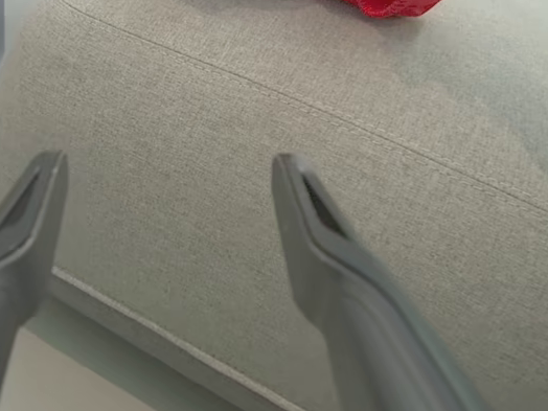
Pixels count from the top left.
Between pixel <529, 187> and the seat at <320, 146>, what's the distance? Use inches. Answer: They're about 4.6 inches apart.
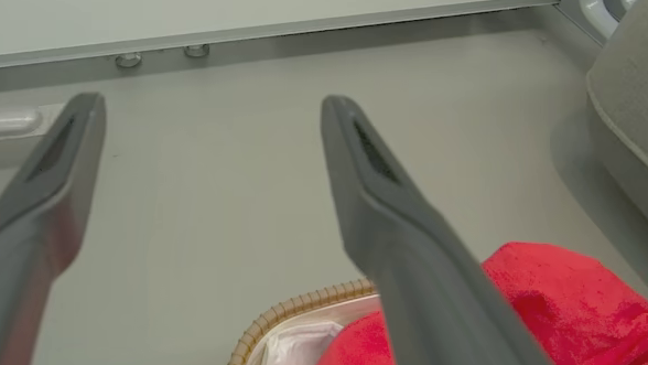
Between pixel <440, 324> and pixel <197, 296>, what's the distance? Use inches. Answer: They're about 19.9 inches apart.
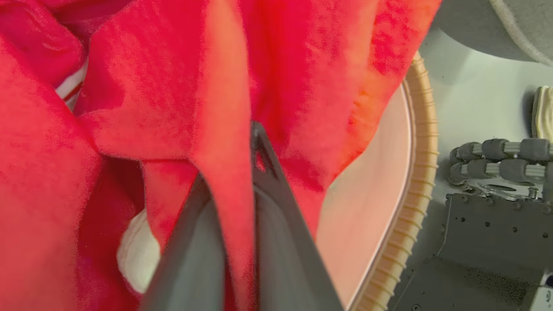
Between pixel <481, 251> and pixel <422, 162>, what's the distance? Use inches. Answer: They're about 8.5 inches apart.
